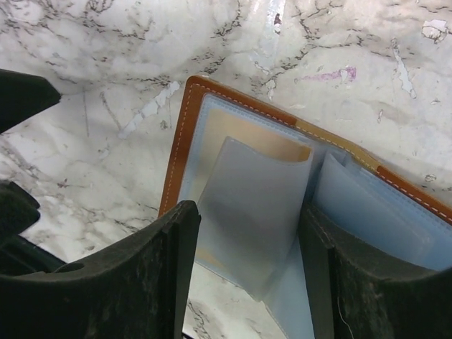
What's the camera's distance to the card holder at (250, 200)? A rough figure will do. Around 14 centimeters
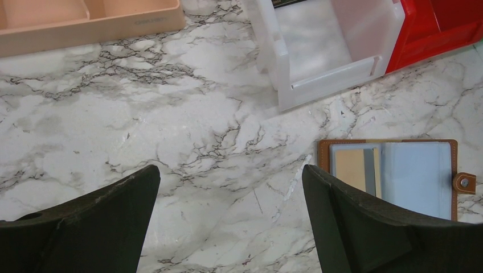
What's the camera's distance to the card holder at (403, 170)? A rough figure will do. Around 28 centimeters
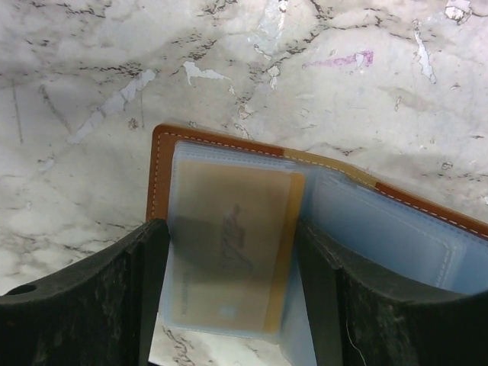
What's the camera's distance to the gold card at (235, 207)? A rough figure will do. Around 14 centimeters
